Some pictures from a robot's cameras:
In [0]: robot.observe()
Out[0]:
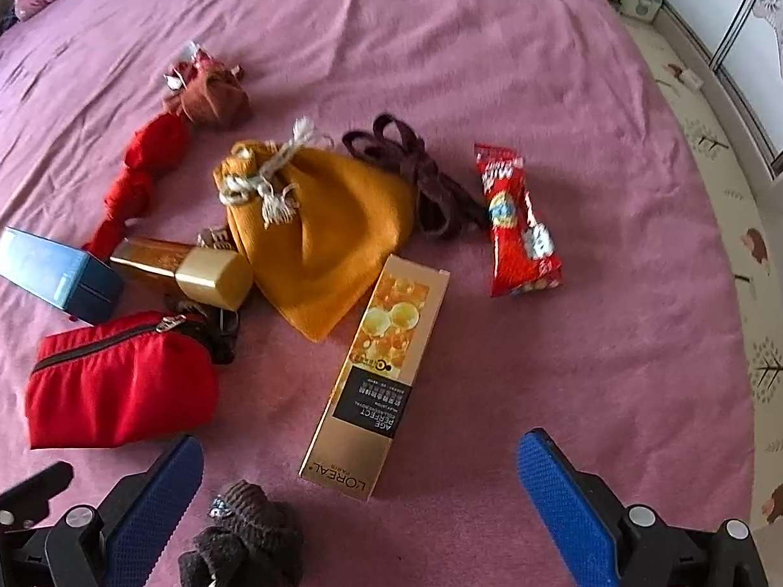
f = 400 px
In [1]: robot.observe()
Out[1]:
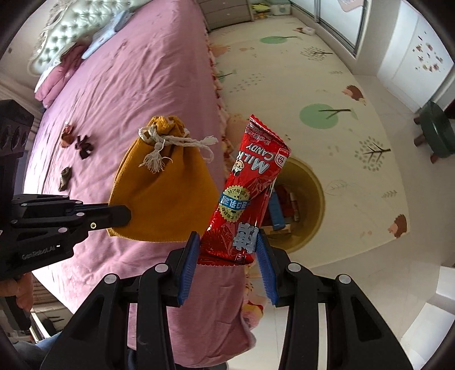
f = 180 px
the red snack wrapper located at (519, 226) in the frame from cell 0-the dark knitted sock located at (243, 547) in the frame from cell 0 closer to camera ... the dark knitted sock
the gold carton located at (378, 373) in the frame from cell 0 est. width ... 3 cm
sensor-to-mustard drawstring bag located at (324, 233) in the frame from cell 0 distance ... 24 cm
